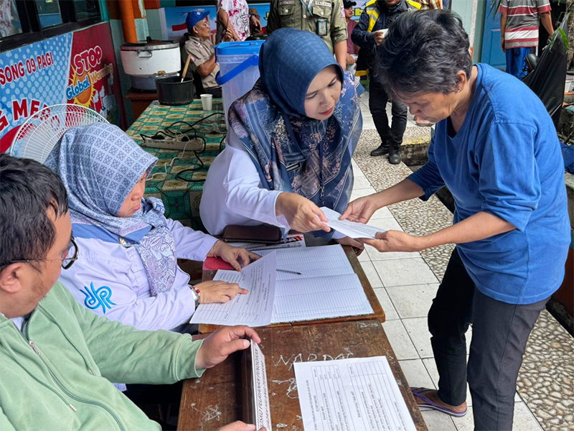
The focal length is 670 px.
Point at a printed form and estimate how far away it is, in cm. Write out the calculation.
Position in the image: (247, 302)
Endpoints: (191, 322), (275, 265)
Size in the image = sqrt((275 - 191)**2 + (322 - 265)**2) = 102 px
Physical size ~ 25.2 cm
Distance from the camera = focal length * physical size / size in the image = 670 * 25.2 / 102 = 165.5 cm
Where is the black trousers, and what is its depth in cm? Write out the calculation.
Position in the image: (382, 117)
Endpoints: (371, 75), (399, 146)
Size in the image = sqrt((399 - 371)**2 + (146 - 75)**2) = 76 px
Physical size ~ 50.2 cm
Distance from the camera = focal length * physical size / size in the image = 670 * 50.2 / 76 = 442.6 cm
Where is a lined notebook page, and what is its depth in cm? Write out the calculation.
Position in the image: (319, 299)
Endpoints: (275, 302), (366, 295)
Size in the image = sqrt((366 - 275)**2 + (302 - 295)**2) = 91 px
Physical size ~ 22.3 cm
Distance from the camera = focal length * physical size / size in the image = 670 * 22.3 / 91 = 164.2 cm
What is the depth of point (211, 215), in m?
2.083
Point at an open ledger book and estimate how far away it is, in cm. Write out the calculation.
Position in the image: (290, 289)
Endpoints: (195, 310), (357, 277)
Size in the image = sqrt((357 - 195)**2 + (310 - 277)**2) = 165 px
Physical size ~ 41.5 cm
Distance from the camera = focal length * physical size / size in the image = 670 * 41.5 / 165 = 168.5 cm
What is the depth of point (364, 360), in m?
1.427
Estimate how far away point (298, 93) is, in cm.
186.3
